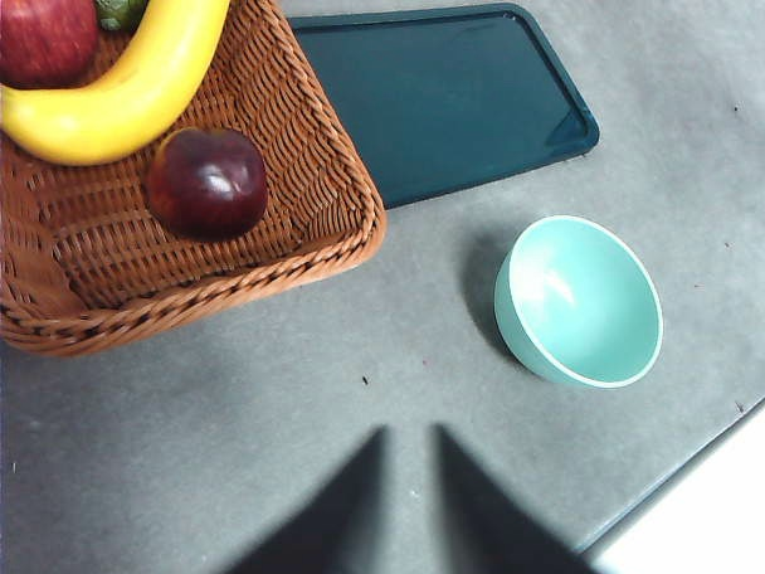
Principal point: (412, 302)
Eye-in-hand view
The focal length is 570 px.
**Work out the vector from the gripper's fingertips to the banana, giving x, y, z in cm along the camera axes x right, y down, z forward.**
-16.1, -12.2, 17.0

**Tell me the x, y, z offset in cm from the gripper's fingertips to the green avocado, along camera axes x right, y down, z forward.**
-17.2, -19.5, 21.1

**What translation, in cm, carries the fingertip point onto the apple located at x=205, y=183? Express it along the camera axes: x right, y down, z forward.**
-10.3, -8.9, 16.0

